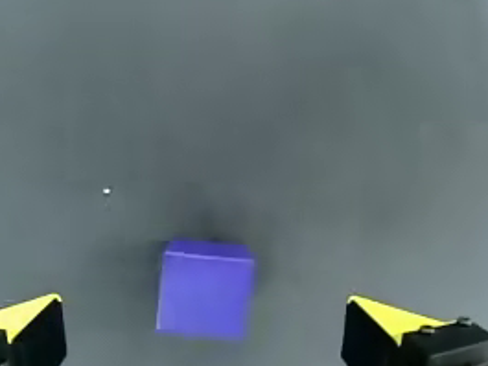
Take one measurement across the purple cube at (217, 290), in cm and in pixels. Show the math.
Physical span ≈ 3.0 cm
Opposite edges: (161, 284), (249, 294)
Apparent span = √((249 − 161)² + (294 − 284)²) = 89 px
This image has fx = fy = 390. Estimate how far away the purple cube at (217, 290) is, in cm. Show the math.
Distance from the camera = focal length × physical span / apparent span = 390 × 3.0 / 89 = 13.1 cm
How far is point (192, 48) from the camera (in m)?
0.159
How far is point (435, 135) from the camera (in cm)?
15.8
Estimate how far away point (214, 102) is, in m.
0.158
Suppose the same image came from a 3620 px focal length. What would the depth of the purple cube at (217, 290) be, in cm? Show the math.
Distance from the camera = focal length × physical span / apparent span = 3620 × 3.0 / 89 = 122.0 cm
